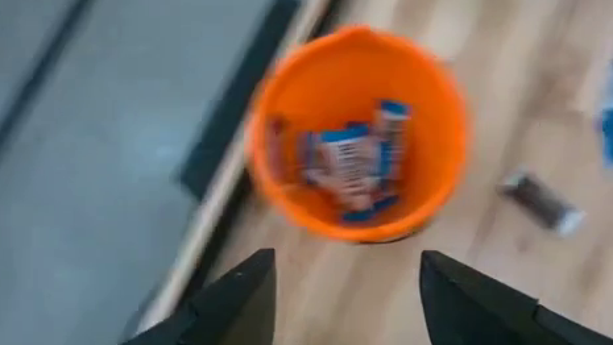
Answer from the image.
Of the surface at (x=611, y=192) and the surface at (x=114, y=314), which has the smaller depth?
surface at (x=611, y=192)
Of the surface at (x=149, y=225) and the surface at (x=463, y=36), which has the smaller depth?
surface at (x=463, y=36)
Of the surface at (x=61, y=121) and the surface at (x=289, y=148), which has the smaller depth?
surface at (x=289, y=148)
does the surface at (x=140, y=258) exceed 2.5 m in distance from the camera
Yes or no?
no
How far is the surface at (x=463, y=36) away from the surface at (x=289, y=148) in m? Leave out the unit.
0.24
